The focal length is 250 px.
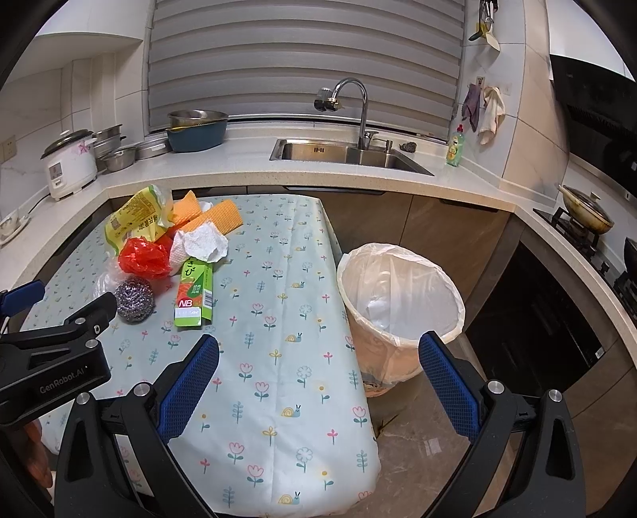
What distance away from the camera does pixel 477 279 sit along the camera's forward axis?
1.021 meters

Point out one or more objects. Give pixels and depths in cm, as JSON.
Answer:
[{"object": "white-lined round waste bin", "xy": [400, 303], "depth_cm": 55.7}]

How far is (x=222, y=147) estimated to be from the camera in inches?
34.84

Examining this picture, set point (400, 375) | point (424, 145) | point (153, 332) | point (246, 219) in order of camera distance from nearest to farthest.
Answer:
point (153, 332) < point (400, 375) < point (246, 219) < point (424, 145)

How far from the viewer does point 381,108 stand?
1053 millimetres

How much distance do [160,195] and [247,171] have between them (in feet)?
1.097

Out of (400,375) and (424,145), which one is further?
(424,145)

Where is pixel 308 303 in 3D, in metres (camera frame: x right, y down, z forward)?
(-0.017, 0.050, 0.354)

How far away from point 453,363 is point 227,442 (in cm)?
22.9

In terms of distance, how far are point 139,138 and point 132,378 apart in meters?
1.313

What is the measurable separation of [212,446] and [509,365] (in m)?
1.140

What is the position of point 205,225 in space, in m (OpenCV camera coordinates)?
(-0.197, -0.073, 0.389)

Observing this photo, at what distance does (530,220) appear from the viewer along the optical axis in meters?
0.677

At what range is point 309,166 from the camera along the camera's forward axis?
681 millimetres

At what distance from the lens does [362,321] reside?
34.4 centimetres

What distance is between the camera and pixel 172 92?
2.792 feet

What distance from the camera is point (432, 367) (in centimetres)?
9.4

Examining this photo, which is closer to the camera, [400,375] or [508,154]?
[400,375]
